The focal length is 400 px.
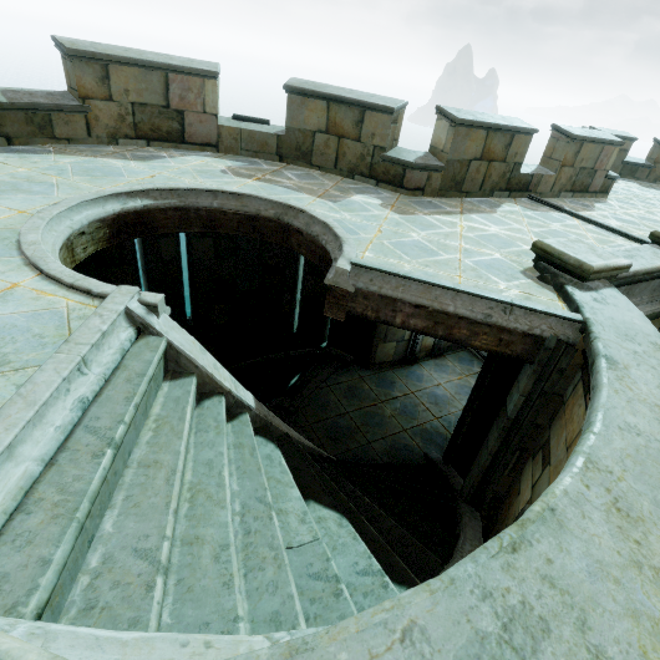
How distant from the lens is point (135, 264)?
906 cm

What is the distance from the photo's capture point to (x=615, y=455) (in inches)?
97.7

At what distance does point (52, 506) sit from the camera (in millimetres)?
2118

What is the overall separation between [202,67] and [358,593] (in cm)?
865

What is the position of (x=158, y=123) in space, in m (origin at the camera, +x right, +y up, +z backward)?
(-3.24, 3.94, -7.89)

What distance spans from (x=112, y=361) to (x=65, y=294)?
0.95m

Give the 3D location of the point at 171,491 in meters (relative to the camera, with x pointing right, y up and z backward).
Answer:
(-1.00, -1.03, -2.59)

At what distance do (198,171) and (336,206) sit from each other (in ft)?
8.37

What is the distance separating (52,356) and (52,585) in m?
1.37

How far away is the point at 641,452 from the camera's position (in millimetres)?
2530

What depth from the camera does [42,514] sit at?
2076mm

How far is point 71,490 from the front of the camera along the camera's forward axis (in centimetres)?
220

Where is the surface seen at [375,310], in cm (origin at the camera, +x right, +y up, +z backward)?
(56, 23, -474)

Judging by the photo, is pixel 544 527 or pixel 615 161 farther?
pixel 615 161

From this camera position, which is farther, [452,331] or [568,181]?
[568,181]

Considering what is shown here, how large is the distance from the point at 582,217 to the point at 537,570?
8.64 meters

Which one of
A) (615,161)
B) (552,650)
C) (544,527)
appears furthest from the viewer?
(615,161)

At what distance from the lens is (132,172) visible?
650 centimetres

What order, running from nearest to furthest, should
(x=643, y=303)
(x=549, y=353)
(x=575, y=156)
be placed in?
(x=549, y=353) → (x=643, y=303) → (x=575, y=156)

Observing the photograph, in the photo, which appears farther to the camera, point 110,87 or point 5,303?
point 110,87

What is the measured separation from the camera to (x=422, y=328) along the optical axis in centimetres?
467

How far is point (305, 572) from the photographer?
3024 mm

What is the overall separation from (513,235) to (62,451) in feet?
22.1
